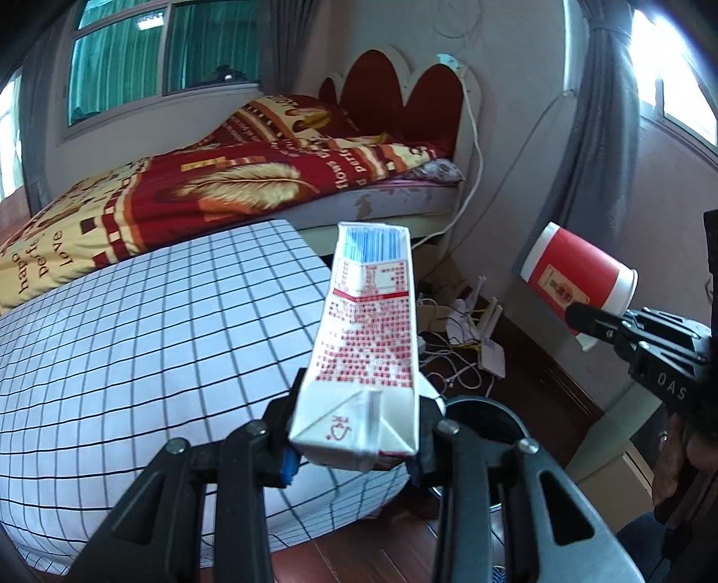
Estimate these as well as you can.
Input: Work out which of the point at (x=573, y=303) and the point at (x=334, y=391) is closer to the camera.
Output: the point at (x=334, y=391)
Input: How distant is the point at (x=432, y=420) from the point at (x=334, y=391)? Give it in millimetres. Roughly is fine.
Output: approx. 33 millimetres
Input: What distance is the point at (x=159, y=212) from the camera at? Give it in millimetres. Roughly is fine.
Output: approx. 471 millimetres
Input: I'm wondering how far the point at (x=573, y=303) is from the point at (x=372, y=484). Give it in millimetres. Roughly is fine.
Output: approx. 291 millimetres
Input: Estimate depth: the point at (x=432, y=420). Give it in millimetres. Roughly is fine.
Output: approx. 79 millimetres
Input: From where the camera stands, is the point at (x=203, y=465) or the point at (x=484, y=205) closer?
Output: the point at (x=203, y=465)
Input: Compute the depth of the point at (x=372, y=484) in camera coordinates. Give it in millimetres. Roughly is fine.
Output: approx. 284 millimetres
